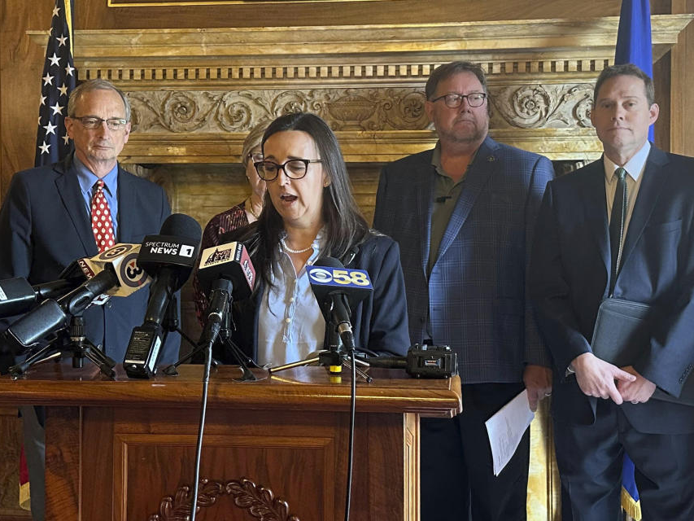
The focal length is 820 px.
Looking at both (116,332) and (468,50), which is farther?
(468,50)

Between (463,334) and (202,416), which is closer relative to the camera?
(202,416)

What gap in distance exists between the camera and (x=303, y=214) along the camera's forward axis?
202 centimetres

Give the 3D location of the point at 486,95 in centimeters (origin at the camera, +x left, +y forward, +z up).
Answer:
(-52, 303, 61)

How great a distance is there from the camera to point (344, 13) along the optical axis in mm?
3827

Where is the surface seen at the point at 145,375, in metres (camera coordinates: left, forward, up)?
(0.33, 1.34, -0.19)

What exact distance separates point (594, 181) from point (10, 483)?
300 cm

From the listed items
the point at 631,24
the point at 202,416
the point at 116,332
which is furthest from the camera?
the point at 631,24

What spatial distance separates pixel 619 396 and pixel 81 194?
191cm

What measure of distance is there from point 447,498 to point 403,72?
1817 millimetres

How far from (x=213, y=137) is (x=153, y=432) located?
98.5 inches

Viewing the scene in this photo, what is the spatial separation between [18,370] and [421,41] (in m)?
2.61

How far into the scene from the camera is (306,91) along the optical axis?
3.66m

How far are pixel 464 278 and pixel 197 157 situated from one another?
1466mm

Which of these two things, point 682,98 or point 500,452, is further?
point 682,98

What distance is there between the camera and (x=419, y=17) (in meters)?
3.79

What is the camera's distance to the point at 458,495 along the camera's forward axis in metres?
2.97

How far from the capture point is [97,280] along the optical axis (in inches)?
54.9

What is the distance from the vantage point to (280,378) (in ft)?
4.55

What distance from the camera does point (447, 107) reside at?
3.01m

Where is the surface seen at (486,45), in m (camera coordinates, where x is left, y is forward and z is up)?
(-0.60, 3.51, 0.92)

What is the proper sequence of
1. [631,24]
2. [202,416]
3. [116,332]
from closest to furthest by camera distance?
[202,416]
[116,332]
[631,24]

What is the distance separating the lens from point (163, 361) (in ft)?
8.54
